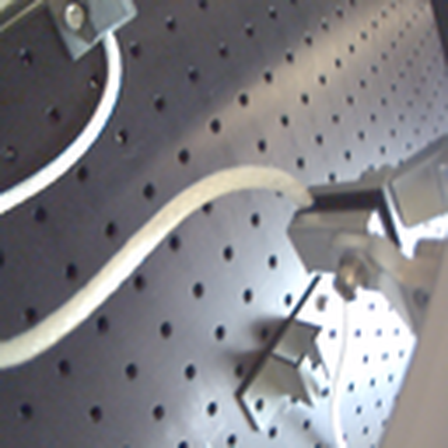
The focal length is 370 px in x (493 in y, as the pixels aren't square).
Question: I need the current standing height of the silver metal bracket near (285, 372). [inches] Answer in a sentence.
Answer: The silver metal bracket near (285, 372) stands 1.1 inches high.

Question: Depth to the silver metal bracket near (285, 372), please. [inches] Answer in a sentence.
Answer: The silver metal bracket near (285, 372) sits 8.7 inches from the camera.

